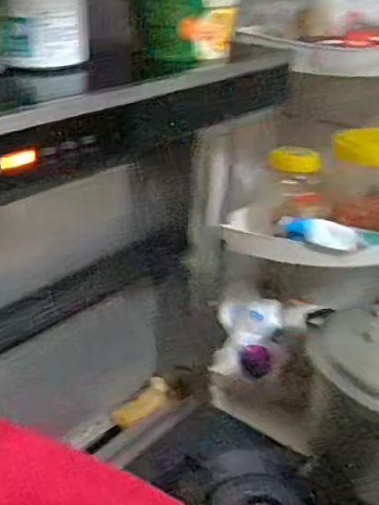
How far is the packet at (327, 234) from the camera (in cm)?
81.3
